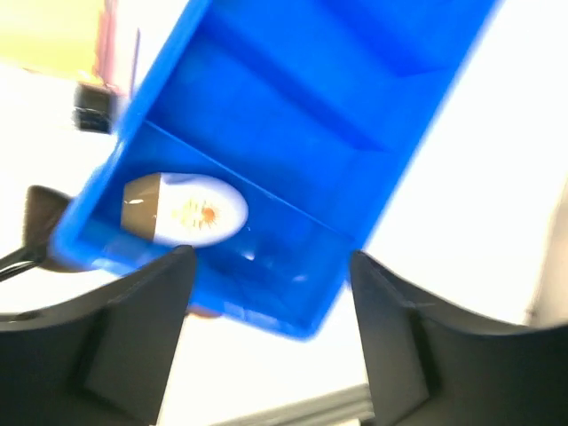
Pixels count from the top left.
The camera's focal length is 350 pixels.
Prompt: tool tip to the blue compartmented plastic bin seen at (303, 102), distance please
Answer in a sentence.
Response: The gap from the gripper tips to the blue compartmented plastic bin seen at (303, 102) is around 19.3 cm.

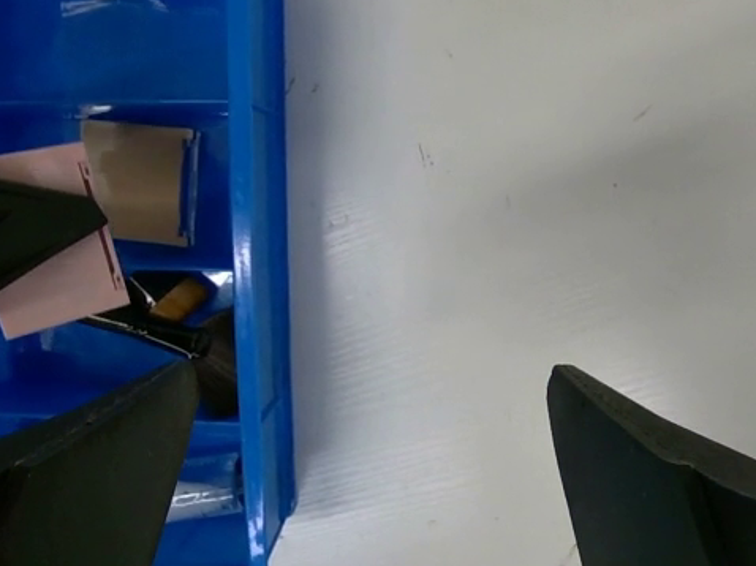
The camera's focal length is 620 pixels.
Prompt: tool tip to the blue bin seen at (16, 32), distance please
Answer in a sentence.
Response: The gap from the gripper tips to the blue bin seen at (16, 32) is around 34.6 cm.

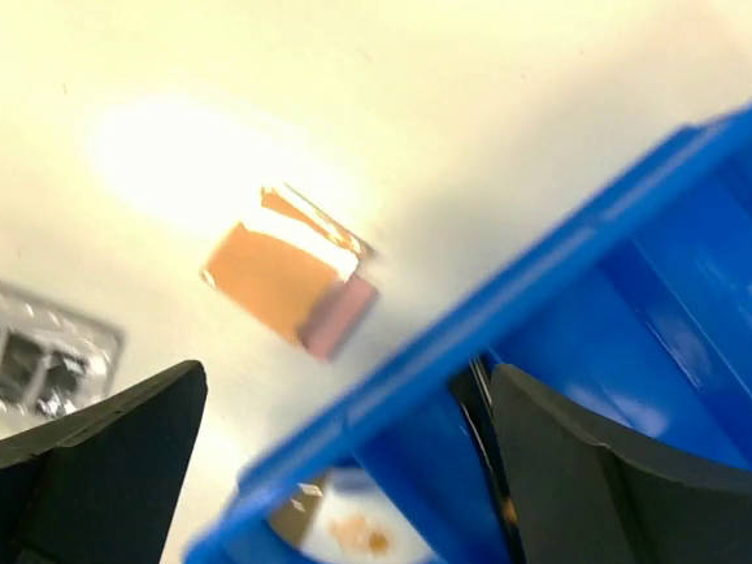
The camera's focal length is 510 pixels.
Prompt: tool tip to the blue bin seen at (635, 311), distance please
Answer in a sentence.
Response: The gap from the gripper tips to the blue bin seen at (635, 311) is around 21.6 cm.

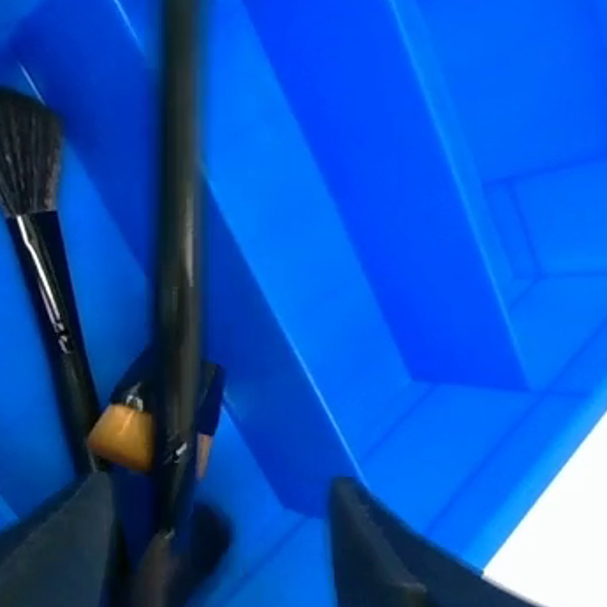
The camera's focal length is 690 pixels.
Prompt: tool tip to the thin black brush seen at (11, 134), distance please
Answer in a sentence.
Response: The gap from the gripper tips to the thin black brush seen at (11, 134) is around 11.2 cm.

